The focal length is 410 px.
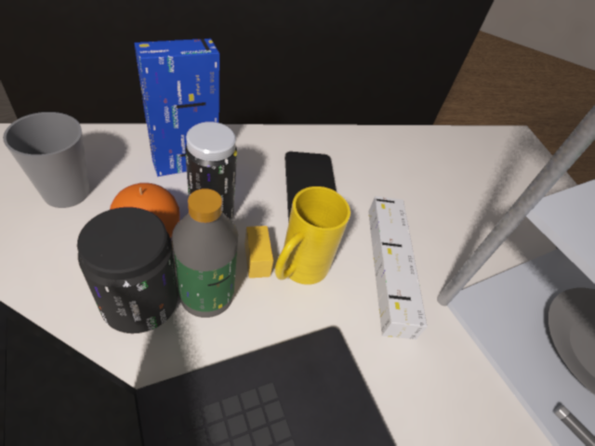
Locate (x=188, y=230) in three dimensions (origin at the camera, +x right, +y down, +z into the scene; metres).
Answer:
(-0.102, 0.007, 0.382)

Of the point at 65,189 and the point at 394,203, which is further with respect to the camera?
the point at 394,203

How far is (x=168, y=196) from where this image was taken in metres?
0.499

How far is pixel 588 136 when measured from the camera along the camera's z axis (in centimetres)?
32.8

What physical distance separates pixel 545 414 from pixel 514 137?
0.556m

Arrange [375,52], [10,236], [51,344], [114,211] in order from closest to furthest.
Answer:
[51,344] → [114,211] → [10,236] → [375,52]

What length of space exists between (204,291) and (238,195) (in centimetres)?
21.0

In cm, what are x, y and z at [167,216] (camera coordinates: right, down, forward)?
(-15.4, -0.8, 48.8)

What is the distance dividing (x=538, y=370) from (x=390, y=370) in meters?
0.182

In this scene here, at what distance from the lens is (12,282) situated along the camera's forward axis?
1.533 feet

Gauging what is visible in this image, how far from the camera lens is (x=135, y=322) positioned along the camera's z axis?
0.426m

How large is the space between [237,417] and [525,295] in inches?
16.21

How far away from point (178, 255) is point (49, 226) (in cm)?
23.6

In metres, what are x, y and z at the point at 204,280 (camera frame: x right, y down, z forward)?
(-0.093, 0.058, 0.414)

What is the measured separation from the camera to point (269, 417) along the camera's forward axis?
40.5 centimetres

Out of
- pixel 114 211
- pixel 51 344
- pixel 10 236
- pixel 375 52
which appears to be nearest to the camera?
pixel 51 344

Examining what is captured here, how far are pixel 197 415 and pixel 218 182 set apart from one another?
0.252 meters

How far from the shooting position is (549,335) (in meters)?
0.522

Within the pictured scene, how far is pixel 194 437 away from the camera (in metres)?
0.384

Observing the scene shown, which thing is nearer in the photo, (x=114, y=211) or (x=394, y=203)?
(x=114, y=211)

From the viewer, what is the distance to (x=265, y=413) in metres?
0.408

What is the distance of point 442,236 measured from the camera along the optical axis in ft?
2.028
